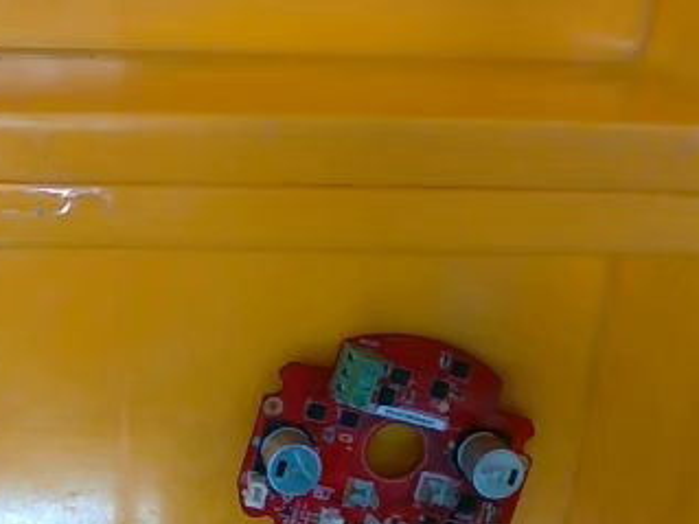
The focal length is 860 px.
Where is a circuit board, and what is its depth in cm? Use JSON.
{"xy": [314, 459], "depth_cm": 25.2}
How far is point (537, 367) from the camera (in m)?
0.271
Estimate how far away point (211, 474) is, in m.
0.279
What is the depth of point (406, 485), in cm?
27.1
